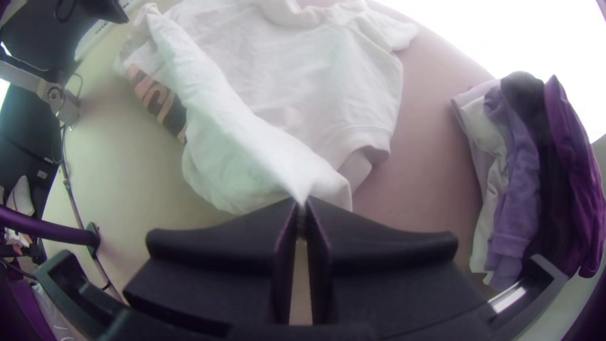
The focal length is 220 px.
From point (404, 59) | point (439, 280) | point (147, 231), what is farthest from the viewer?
point (404, 59)

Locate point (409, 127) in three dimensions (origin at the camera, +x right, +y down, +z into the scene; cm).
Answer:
(14.4, -2.3, 27.1)

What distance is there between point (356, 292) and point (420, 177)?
25.2cm

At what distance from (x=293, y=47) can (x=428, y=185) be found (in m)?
0.287

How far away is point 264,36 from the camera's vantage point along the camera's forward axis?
34.3 centimetres

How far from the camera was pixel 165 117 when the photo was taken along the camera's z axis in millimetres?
276

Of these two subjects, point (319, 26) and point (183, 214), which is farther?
point (319, 26)

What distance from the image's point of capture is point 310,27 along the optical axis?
346 millimetres

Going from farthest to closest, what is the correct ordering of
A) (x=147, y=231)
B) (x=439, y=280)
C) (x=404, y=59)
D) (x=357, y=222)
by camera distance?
1. (x=404, y=59)
2. (x=147, y=231)
3. (x=357, y=222)
4. (x=439, y=280)

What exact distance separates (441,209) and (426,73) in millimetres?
220

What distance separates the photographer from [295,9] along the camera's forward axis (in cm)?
35.3

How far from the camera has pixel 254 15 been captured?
0.368 meters

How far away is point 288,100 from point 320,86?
0.157 feet

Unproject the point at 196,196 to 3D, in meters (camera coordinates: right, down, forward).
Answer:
(-0.134, 0.064, 0.241)

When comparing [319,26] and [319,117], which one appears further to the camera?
[319,26]

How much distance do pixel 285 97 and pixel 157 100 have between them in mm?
205

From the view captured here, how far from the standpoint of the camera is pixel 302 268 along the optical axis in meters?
0.209

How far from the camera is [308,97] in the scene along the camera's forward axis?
0.282 metres

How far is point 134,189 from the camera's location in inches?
9.60

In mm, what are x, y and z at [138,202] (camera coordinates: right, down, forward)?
(-237, 83, 237)

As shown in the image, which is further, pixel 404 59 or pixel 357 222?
pixel 404 59

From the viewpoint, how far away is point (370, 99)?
257 mm

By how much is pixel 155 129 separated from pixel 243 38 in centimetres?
21.5
